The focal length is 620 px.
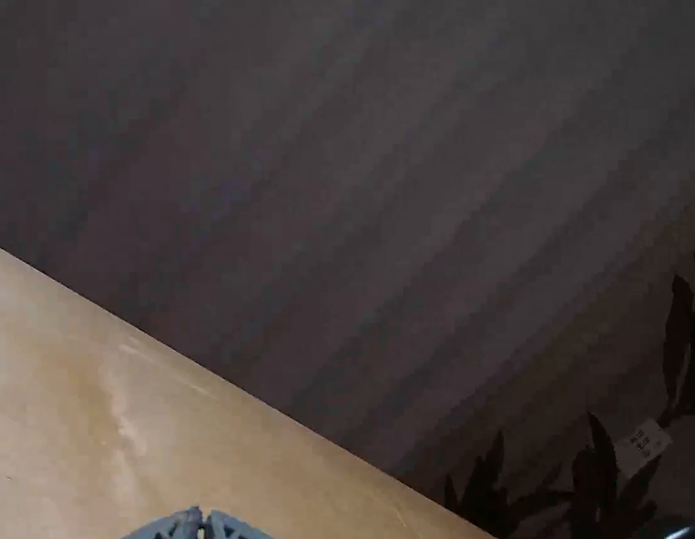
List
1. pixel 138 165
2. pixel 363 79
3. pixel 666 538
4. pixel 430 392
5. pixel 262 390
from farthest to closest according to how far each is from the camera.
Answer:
pixel 430 392 > pixel 262 390 > pixel 363 79 > pixel 138 165 > pixel 666 538

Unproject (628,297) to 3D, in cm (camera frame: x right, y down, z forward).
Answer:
(68.0, 6.3, 158.1)

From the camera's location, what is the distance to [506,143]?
1.249 m

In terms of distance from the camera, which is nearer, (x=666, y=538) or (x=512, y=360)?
(x=666, y=538)

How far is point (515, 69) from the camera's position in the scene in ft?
3.899

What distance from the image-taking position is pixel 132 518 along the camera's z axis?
1.048ft

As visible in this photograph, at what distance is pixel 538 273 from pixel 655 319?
366 millimetres

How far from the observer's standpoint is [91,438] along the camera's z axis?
34.7 cm

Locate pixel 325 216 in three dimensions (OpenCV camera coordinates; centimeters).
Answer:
(-3.6, -10.0, 117.7)

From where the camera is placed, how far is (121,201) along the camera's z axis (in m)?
1.022

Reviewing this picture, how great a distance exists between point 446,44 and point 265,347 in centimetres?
64.9

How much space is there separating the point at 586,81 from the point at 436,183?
0.345 m

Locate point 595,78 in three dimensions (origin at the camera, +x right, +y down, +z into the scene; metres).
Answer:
(0.475, -0.366, 1.262)

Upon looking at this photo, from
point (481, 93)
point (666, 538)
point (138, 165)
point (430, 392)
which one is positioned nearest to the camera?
point (666, 538)

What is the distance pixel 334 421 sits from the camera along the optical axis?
1418 mm

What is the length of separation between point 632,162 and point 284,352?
828 mm

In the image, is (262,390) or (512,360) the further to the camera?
(512,360)

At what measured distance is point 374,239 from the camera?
1236 millimetres

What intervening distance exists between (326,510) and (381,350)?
0.842 m

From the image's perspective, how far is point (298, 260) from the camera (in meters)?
1.199

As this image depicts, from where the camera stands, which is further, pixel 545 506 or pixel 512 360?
pixel 512 360

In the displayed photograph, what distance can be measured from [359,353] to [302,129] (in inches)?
19.89

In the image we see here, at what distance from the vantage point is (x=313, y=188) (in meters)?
1.146
